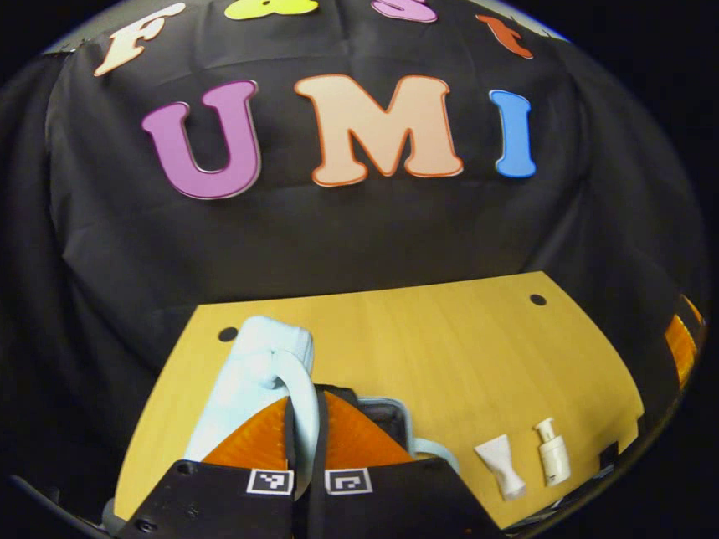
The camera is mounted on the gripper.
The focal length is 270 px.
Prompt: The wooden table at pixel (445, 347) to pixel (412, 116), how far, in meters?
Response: 0.523 m

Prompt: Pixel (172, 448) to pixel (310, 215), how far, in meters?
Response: 0.601 m

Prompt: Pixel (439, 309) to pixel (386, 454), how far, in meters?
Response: 0.565 m

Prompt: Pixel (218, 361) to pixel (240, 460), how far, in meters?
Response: 0.487 m

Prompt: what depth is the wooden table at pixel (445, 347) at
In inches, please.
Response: 19.6 in

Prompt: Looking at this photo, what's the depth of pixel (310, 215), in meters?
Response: 0.579 m

